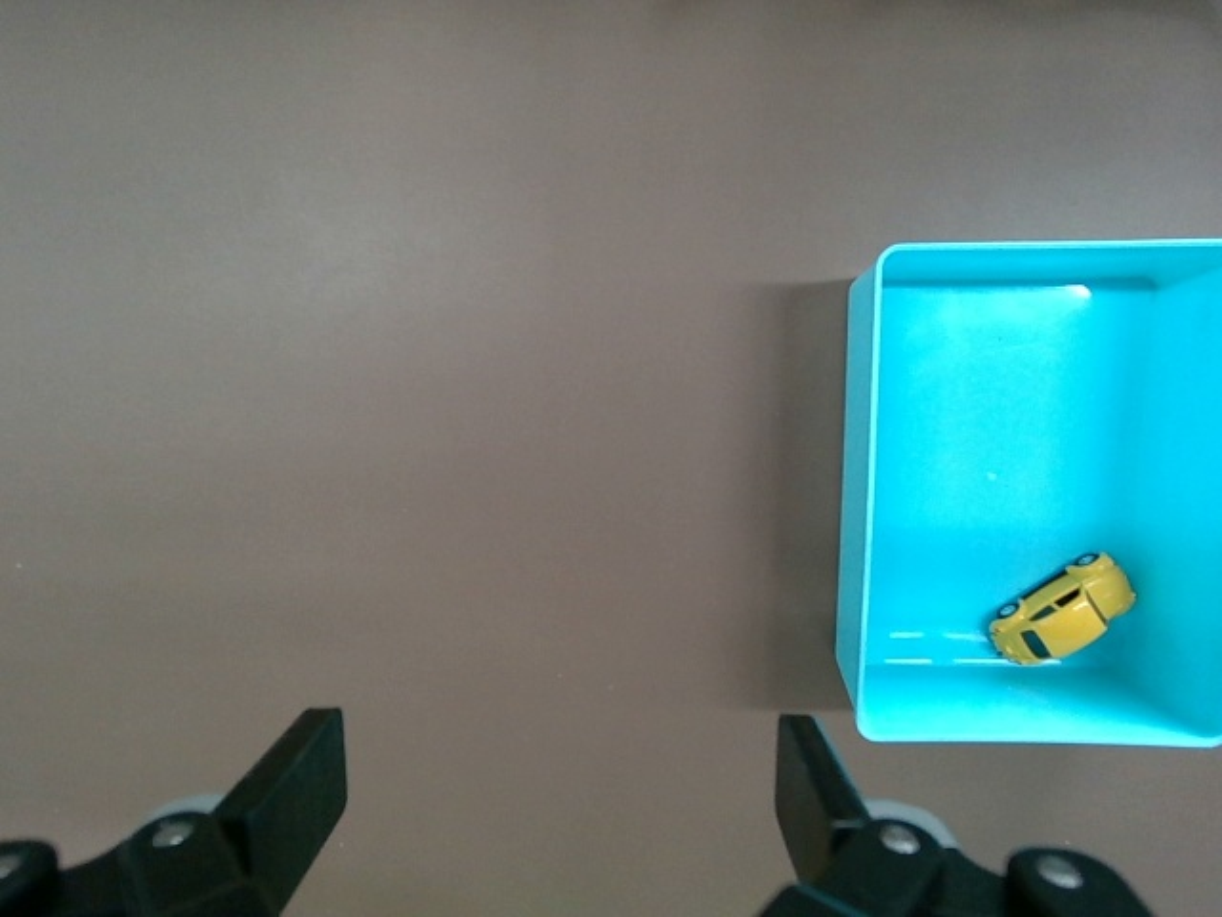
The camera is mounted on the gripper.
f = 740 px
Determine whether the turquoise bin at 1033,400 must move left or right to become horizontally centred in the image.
left
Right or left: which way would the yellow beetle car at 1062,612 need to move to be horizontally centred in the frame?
left
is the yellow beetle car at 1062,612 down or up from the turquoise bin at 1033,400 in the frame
down
